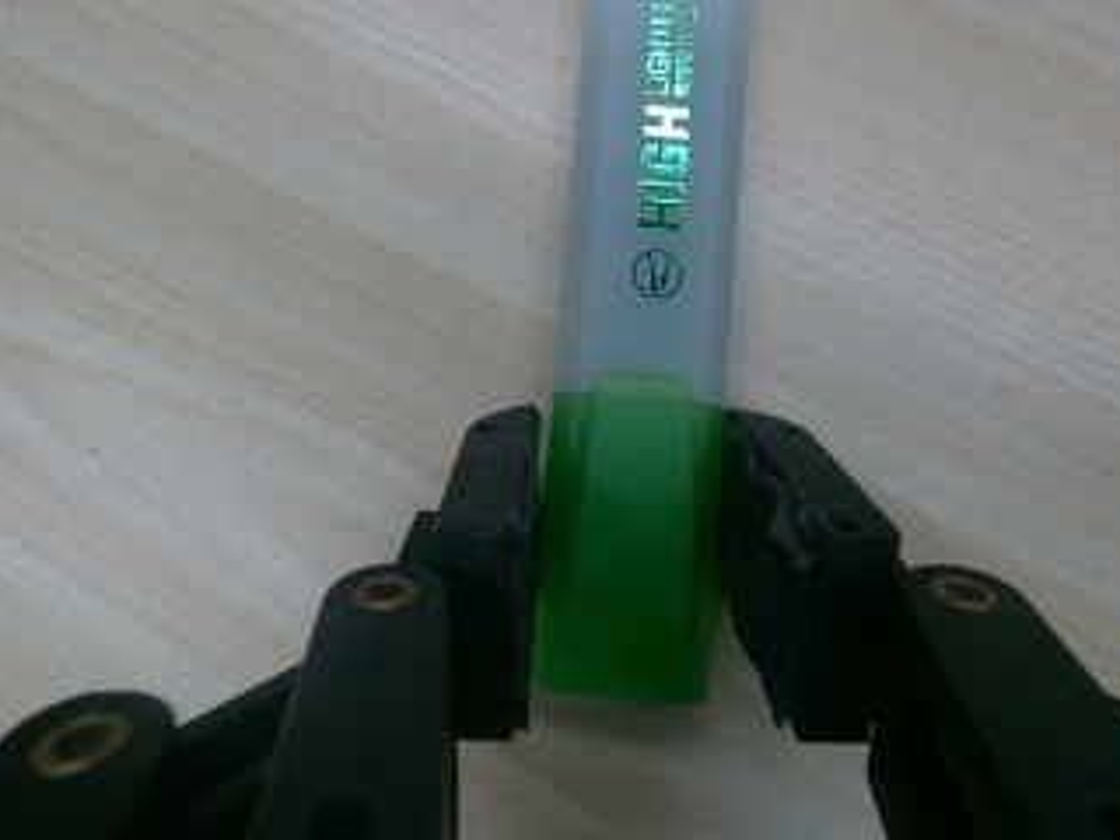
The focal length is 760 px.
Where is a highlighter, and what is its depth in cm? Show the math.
Location: (631, 579)
Endpoints: (562, 343), (726, 353)
Apparent span = √((726 − 562)² + (353 − 343)²) = 164 px
Real span ≈ 2.0 cm
Distance = focal length × real span ÷ apparent span = 760 × 2.0 ÷ 164 = 9.3 cm
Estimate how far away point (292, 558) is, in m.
0.114
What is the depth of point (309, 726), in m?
0.054
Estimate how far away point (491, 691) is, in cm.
7.5
